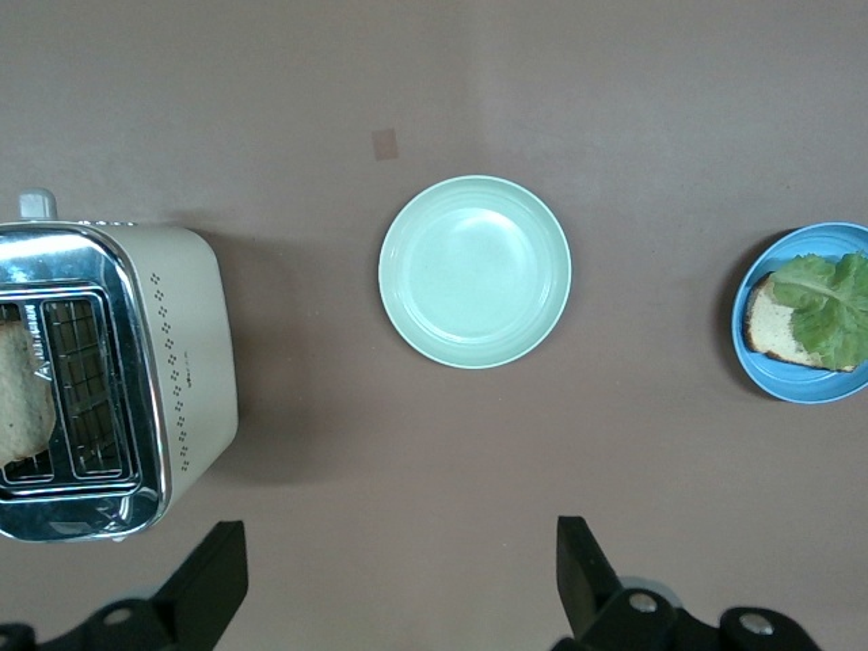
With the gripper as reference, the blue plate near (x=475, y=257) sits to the right.
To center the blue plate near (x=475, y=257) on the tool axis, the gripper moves 0.05 meters right and 0.11 meters up.
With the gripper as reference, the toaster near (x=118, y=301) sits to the left.
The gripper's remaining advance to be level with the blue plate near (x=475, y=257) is 0.40 meters.
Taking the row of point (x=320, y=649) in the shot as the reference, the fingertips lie above it.
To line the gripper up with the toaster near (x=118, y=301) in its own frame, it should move 0.22 meters left and 0.06 meters up.
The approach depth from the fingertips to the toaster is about 0.22 meters.
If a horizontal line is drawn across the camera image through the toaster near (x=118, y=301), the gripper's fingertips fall below it.
